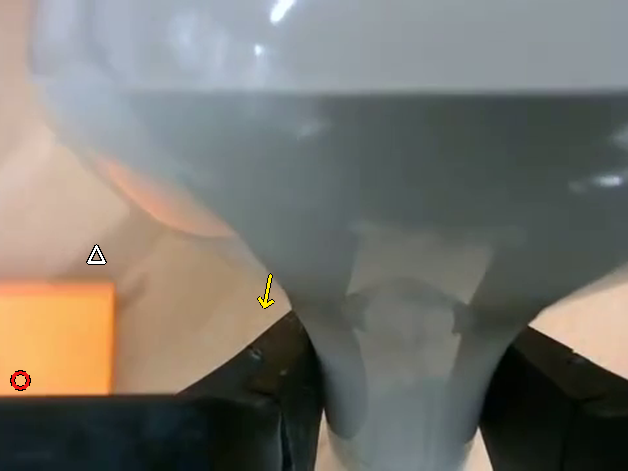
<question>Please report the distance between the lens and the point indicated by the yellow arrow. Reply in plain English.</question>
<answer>Depth: 157 mm.</answer>
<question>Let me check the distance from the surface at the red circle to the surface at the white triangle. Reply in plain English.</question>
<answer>The distance is about 42 mm.</answer>
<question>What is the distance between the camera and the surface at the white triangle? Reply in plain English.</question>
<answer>It's roughly 143 mm from the lens.</answer>
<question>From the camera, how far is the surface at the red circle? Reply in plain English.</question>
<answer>The depth is 131 mm.</answer>
